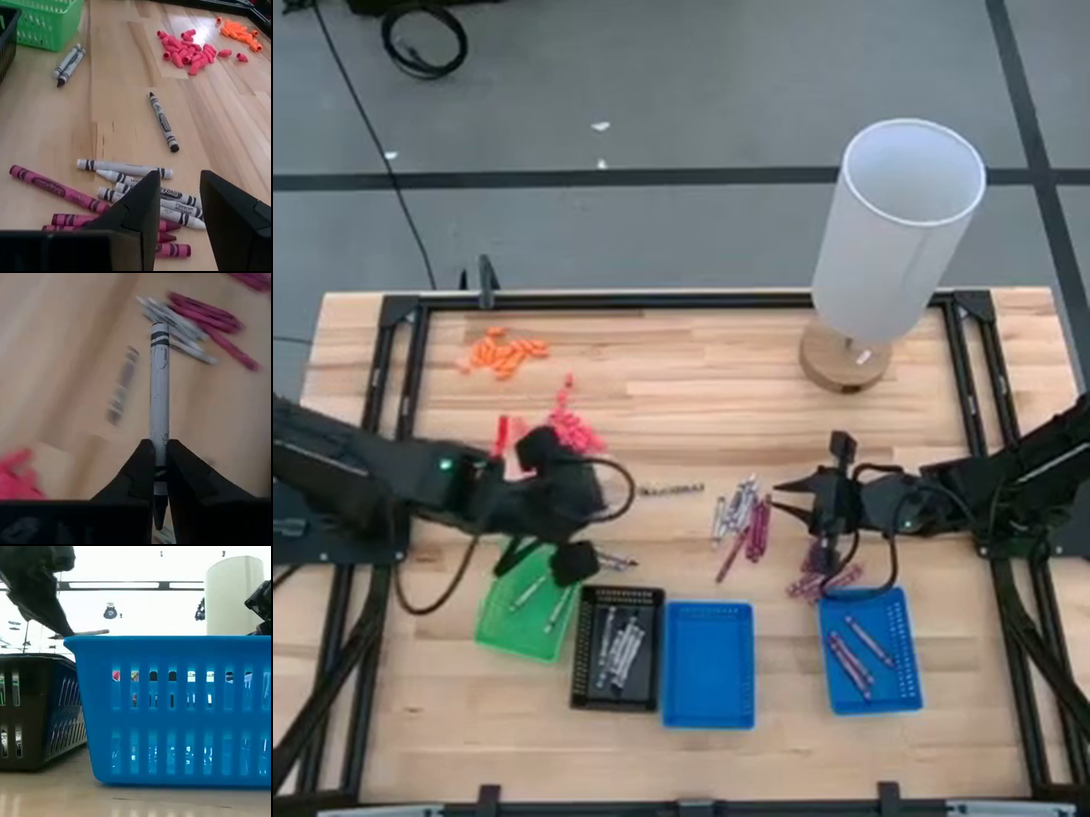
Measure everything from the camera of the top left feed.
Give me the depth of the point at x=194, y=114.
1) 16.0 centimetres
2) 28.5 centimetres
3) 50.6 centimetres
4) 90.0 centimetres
2
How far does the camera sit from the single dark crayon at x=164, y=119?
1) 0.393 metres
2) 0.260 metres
2
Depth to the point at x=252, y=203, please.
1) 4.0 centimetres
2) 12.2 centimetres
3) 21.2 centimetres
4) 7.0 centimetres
4
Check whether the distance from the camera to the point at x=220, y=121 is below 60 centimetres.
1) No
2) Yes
2
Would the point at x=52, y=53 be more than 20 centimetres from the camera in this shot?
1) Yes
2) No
1
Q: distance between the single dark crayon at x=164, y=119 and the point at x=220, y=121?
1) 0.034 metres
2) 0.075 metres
2
